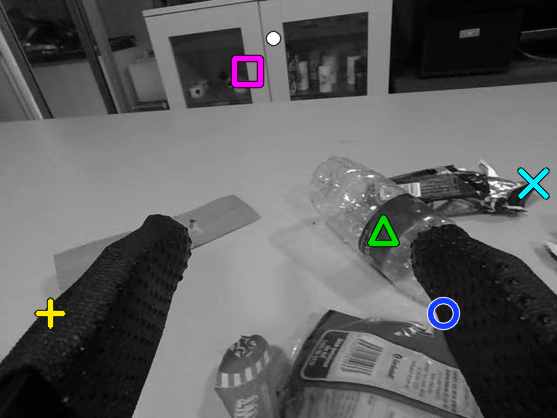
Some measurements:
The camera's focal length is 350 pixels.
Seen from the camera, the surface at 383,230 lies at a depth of 21 cm.
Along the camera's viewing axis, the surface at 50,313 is 6 cm out.
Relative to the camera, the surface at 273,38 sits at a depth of 96 cm.
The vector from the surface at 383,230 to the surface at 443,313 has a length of 12 cm.
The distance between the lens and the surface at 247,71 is 104 cm.
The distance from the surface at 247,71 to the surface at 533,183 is 91 cm.
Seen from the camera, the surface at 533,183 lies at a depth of 26 cm.
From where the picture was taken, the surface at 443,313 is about 9 cm away.
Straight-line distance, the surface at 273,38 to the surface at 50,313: 102 cm.
